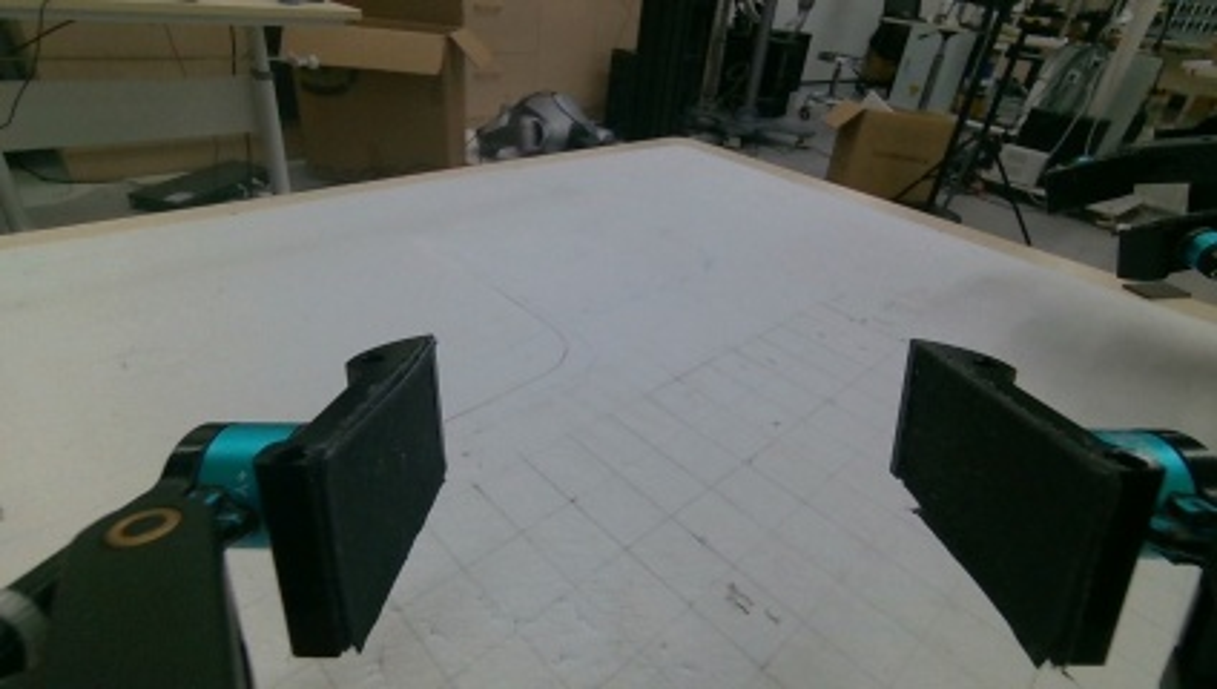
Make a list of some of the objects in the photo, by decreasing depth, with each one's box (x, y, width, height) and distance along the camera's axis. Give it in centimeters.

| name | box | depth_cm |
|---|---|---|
| office chair | [798, 0, 123, 121] | 405.2 |
| cardboard box | [824, 103, 129, 101] | 263.4 |
| cardboard box | [284, 20, 207, 161] | 209.4 |
| white table | [0, 0, 359, 233] | 146.7 |
| white table | [0, 144, 1217, 545] | 25.9 |

